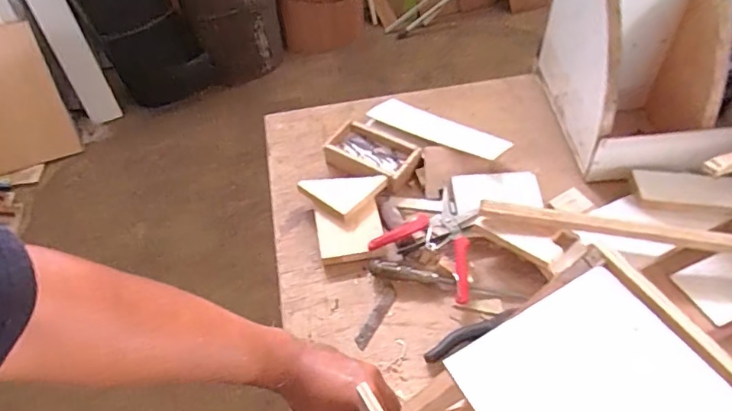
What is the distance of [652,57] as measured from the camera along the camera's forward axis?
775mm

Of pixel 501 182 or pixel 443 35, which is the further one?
pixel 443 35

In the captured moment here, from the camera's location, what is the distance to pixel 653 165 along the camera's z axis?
0.747 m

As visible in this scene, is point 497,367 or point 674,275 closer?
point 497,367

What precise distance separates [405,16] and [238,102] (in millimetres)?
841

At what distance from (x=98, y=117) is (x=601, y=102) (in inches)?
73.40

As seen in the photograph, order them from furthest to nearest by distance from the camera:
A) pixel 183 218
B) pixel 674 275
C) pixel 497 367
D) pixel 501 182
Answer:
pixel 183 218, pixel 501 182, pixel 674 275, pixel 497 367

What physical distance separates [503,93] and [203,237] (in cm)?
110.8

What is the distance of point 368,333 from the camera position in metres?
0.659

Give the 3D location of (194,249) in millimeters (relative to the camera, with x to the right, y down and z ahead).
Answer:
(-552, 141, 1648)

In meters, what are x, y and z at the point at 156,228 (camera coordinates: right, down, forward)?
(-0.661, 0.071, 1.613)

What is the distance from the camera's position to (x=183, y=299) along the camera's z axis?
42.9 cm

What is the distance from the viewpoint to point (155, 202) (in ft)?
5.820

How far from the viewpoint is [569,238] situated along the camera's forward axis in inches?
26.88

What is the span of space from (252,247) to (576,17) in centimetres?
118.7

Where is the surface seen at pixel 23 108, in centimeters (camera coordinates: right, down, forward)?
(-120.5, -34.3, 179.9)

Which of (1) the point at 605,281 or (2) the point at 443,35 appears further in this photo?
(2) the point at 443,35

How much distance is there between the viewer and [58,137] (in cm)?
188.0

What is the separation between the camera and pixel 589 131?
76.8cm

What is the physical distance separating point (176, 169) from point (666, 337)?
172.7 cm

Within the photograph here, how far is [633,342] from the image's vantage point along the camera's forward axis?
0.441 metres

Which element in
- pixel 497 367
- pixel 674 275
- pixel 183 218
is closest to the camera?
pixel 497 367

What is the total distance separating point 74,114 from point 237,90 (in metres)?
0.626
